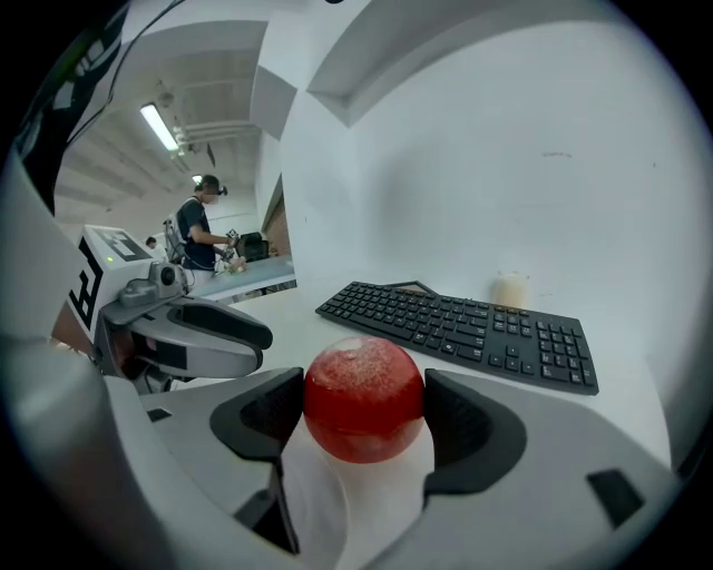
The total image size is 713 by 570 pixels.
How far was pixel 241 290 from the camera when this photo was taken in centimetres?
86.3

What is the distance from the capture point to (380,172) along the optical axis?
453mm

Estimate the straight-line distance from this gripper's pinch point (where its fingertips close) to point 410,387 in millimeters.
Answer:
46

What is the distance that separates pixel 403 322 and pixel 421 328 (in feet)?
0.099

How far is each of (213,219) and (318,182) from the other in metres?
5.323

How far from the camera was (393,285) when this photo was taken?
442mm

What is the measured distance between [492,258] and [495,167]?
0.564 ft

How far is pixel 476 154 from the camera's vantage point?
0.766 ft

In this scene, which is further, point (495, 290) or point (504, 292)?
point (495, 290)

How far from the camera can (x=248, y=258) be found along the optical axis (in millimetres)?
2488

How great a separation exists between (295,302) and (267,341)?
0.285 m

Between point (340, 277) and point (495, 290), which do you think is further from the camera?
point (340, 277)

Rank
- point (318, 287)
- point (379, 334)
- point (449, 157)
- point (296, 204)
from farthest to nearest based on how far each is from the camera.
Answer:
point (296, 204)
point (318, 287)
point (449, 157)
point (379, 334)

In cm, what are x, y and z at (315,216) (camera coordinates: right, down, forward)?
(-16.9, -27.5, 61.3)

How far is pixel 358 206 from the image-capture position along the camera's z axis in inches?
23.16

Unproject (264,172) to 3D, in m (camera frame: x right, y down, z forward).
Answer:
(-1.253, -1.529, 1.797)

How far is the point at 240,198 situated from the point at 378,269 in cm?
534.4

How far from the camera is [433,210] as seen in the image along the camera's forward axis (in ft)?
1.164

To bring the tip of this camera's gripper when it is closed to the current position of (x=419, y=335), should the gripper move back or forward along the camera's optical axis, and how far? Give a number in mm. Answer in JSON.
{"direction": "forward", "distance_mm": 116}

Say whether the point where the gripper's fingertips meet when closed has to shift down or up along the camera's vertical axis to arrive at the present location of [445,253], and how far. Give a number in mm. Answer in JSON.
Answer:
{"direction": "up", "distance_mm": 132}

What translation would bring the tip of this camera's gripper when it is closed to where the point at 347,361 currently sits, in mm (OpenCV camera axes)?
(1, -16, -27)

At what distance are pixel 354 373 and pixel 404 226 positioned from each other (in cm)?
44.1

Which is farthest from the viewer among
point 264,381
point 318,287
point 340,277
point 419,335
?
point 340,277

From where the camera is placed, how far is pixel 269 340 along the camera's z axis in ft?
0.491

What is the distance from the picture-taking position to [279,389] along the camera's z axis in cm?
6.2

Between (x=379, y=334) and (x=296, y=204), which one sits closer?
(x=379, y=334)

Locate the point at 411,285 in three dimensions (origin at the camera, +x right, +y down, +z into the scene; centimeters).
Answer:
(13.6, -0.5, 42.9)
